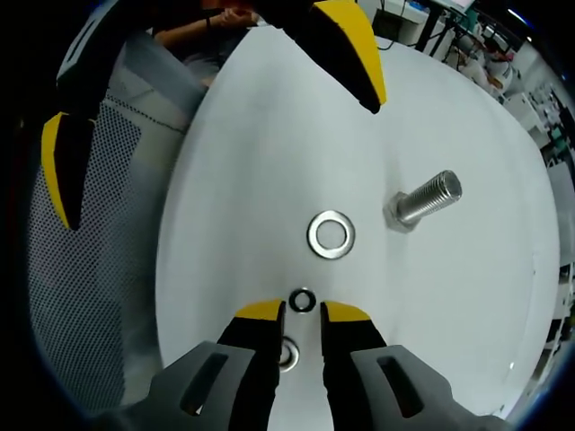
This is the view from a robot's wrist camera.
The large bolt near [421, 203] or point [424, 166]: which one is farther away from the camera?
Point [424, 166]

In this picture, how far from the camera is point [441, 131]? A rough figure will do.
Approximately 17 cm

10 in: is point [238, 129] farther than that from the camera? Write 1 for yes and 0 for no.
0

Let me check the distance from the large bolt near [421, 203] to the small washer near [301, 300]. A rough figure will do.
Approximately 10 cm

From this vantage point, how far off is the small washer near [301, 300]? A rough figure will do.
Approximately 13 cm

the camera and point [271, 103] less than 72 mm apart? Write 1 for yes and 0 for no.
0

